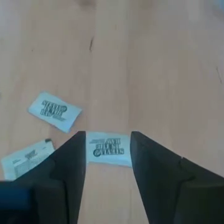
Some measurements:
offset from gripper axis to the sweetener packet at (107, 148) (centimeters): right by 1.3, down by 6.3
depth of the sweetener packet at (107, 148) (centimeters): 22.8
